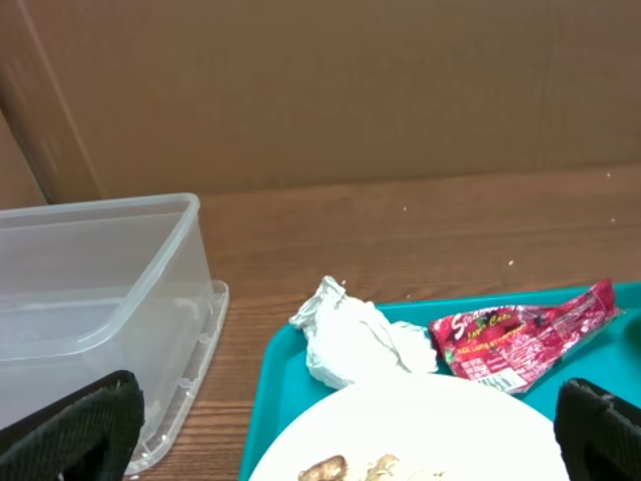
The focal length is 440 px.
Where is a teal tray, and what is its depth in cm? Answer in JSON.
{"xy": [612, 361], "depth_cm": 29.9}
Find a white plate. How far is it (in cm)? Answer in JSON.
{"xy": [444, 421], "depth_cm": 25.5}
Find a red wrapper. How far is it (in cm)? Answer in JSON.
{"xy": [502, 345], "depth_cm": 30.3}
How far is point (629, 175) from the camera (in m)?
0.551
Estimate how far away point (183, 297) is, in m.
0.326
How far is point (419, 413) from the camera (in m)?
0.260
